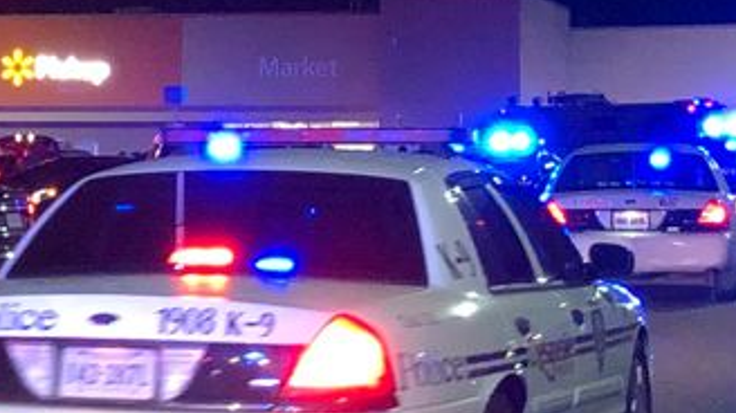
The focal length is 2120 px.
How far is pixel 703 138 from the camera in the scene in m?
30.6

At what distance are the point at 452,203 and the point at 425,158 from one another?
0.37 metres

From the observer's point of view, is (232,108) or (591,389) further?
(232,108)

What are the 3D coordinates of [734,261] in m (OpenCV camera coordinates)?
(3.77, 0.57, 22.27)

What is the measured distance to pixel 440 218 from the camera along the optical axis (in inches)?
317

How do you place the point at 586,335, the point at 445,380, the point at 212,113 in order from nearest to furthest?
1. the point at 445,380
2. the point at 586,335
3. the point at 212,113

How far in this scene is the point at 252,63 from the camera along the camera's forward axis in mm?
59234

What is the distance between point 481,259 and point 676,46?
53.0 metres

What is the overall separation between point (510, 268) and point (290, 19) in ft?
167

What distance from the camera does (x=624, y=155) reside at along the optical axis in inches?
918

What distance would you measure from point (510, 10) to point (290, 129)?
44.7m

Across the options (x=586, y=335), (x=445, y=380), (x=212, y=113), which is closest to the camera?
(x=445, y=380)

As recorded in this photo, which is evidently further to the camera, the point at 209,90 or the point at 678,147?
the point at 209,90

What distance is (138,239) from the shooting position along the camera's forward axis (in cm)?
829

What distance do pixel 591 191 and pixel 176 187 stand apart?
13997 mm

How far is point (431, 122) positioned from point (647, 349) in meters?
44.9

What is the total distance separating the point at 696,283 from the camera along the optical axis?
77.0ft

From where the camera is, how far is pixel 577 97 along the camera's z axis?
1467 inches

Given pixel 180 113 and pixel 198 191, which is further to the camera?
pixel 180 113

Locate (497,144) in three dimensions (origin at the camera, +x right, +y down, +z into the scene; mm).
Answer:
(1573, -753, 26245)

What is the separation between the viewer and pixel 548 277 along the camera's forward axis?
29.8 feet

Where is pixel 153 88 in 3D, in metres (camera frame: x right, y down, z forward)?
(-6.05, -3.34, 59.82)

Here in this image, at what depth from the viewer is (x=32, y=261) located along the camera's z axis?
325 inches
